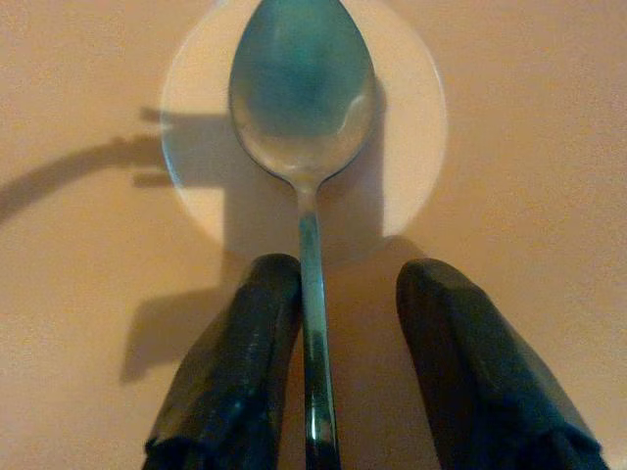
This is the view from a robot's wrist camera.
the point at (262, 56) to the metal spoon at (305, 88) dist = 1.4 cm.
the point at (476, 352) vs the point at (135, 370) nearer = The point at (476, 352).
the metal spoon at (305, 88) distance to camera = 10.6 cm.
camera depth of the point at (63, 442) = 9.2 cm.
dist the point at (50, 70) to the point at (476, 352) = 12.9 cm.
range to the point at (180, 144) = 11.7 cm.
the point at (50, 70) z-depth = 11.2 cm.
